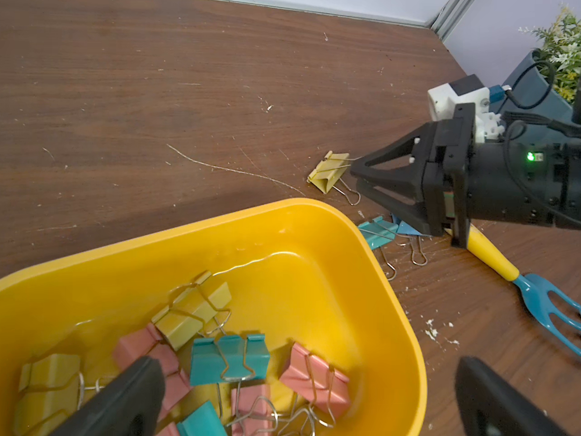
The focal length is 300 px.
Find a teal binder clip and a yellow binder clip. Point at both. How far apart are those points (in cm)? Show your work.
Teal binder clip: pixel (230, 357), depth ≈ 20.5 cm
Yellow binder clip: pixel (323, 177), depth ≈ 33.0 cm
Offset across the image ≈ 13.7 cm
Depth offset = 33.0 − 20.5 = 12.5 cm
Straight-line distance = √(offset across the image² + depth offset²) = √(13.7² + 12.5²) = 18.5 cm
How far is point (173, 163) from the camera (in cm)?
28.7
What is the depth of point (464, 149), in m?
0.206
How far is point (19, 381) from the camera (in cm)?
17.9
